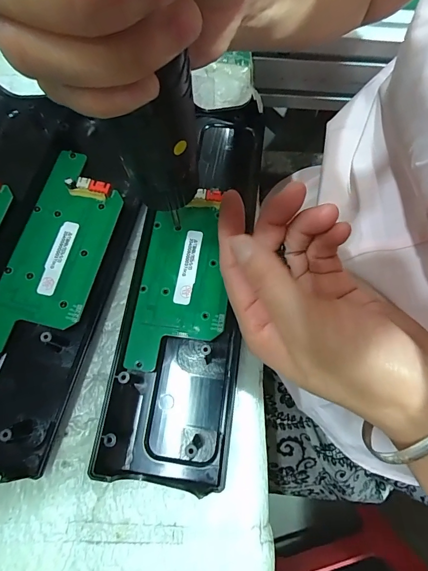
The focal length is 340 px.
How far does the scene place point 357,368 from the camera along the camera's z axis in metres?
0.13

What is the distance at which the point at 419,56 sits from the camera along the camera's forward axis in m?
0.13

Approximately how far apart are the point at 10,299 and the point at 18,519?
0.12m

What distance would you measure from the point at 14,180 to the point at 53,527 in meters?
0.21

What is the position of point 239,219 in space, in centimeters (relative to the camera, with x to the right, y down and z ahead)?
(1.3, -3.4, 17.7)

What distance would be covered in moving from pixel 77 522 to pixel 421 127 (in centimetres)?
24.6

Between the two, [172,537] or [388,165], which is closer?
[172,537]

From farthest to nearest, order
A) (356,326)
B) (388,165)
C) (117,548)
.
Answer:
1. (388,165)
2. (117,548)
3. (356,326)

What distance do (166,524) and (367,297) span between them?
16.0 centimetres

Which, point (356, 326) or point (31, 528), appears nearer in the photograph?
point (356, 326)

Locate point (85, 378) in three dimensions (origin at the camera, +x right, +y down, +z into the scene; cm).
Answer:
(-7.7, 5.5, 20.2)

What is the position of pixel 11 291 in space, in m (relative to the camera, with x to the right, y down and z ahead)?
(-0.121, 0.003, 0.203)

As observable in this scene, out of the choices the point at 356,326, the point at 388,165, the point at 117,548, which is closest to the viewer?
the point at 356,326

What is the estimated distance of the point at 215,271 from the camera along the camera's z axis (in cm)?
21.1

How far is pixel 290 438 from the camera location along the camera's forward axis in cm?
31.3

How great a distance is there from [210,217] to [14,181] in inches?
5.22

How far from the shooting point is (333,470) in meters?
0.30

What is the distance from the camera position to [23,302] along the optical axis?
0.662 ft

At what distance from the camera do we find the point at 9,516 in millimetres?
177

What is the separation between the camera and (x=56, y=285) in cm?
20.6

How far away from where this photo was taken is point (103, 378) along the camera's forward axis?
0.665 ft

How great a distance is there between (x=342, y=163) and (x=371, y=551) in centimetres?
85.2
